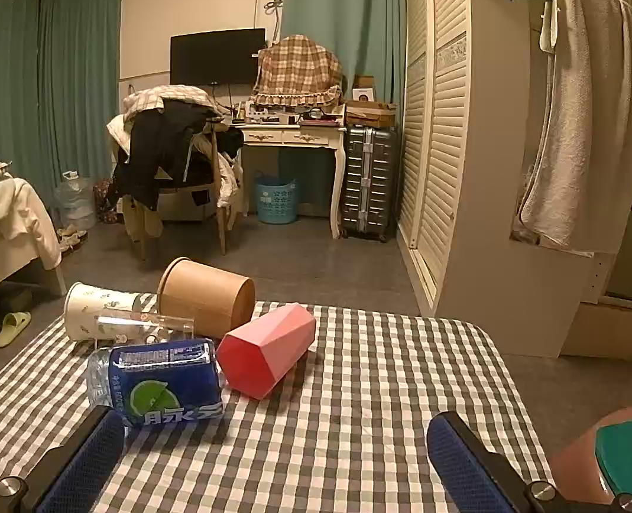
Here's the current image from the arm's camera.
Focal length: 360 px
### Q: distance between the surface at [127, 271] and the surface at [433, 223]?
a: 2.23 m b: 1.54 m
b

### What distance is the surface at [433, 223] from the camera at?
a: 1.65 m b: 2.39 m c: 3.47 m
a

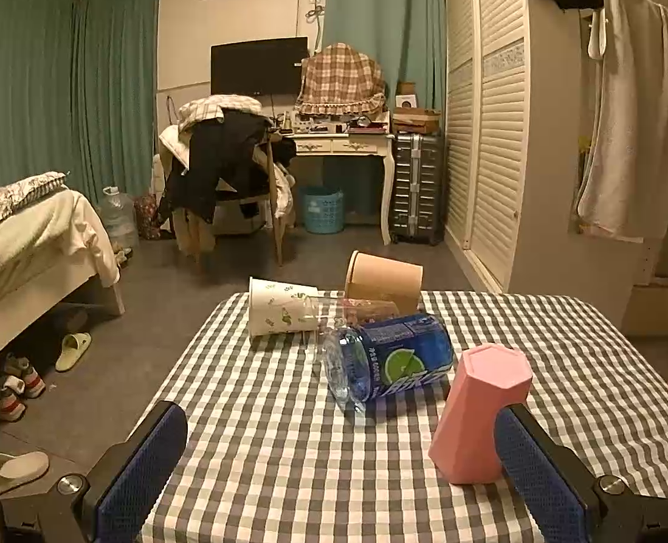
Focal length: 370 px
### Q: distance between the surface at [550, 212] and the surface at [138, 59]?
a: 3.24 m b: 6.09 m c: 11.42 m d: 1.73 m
a

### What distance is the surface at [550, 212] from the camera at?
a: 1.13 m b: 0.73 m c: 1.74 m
a

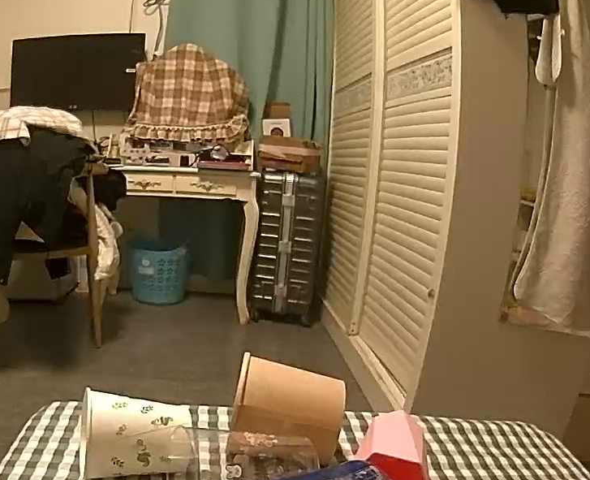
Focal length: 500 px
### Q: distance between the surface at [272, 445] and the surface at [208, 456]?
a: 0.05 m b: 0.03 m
a

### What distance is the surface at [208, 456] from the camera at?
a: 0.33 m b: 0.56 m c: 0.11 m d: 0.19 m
a

